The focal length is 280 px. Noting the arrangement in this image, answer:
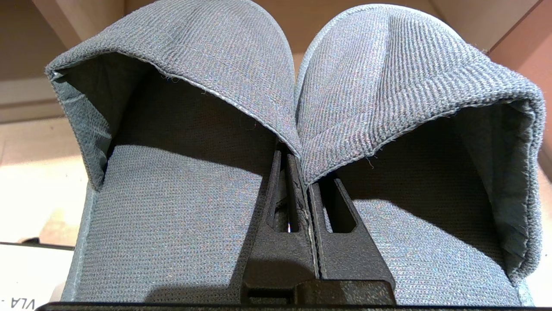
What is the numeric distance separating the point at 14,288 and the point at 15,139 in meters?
0.514

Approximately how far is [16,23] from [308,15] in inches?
34.42

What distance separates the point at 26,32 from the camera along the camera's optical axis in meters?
0.759

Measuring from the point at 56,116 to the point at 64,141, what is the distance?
0.084m

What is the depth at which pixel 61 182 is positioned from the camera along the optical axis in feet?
2.211

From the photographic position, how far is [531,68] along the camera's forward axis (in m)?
0.818

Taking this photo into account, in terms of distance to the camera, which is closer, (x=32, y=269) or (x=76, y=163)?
(x=32, y=269)

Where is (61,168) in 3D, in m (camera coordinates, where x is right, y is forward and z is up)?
(-0.540, 0.688, -0.032)

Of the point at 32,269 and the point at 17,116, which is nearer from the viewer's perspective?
the point at 32,269

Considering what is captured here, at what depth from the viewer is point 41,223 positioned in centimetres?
63.0

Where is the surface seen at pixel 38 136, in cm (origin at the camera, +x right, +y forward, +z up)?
(-62.1, 71.7, 4.9)

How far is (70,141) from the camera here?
0.720 meters

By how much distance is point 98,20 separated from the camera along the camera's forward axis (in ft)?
2.244

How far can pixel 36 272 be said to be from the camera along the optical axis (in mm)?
378

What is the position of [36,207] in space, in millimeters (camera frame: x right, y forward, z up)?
(-565, 644, -120)

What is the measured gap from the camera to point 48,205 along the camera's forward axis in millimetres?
648

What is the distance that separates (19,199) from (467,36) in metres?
1.417

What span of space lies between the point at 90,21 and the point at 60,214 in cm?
44.9

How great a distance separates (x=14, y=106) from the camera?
680mm

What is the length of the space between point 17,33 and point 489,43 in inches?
55.66
